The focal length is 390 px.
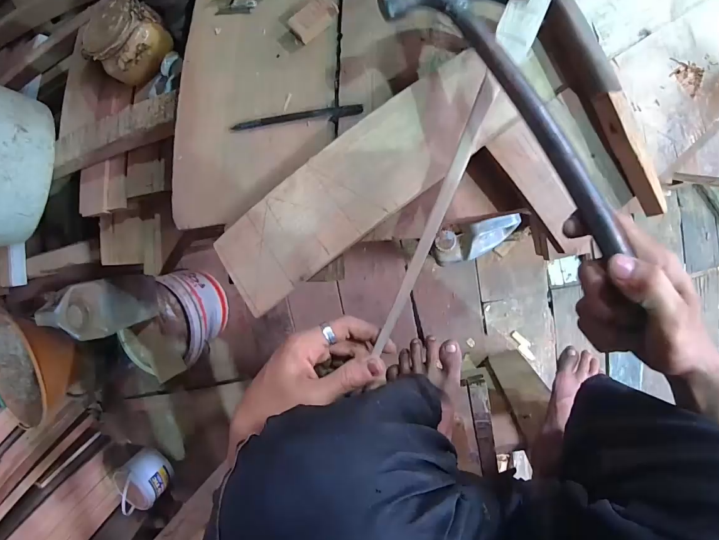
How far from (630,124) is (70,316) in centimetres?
90.7

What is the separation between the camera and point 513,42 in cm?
25.8

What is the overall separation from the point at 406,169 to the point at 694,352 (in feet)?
0.880

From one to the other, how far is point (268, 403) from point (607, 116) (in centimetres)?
37.6

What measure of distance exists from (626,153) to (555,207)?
0.084 metres

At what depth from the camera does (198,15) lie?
14.56 inches

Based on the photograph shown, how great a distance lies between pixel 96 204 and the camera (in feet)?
1.729

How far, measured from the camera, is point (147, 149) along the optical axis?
20.08 inches

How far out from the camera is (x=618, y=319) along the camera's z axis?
0.671ft

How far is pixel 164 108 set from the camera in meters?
0.426

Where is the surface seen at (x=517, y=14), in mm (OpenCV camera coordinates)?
(127, -218, 255)

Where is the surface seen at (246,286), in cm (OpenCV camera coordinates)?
(-10.7, 1.6, 35.5)

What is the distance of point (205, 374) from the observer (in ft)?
3.826

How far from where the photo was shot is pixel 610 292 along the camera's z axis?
204 mm

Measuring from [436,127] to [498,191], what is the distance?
0.260 ft

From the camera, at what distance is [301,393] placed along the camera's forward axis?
0.293 meters

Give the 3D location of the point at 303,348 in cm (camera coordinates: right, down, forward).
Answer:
(-4.5, 6.2, 30.3)
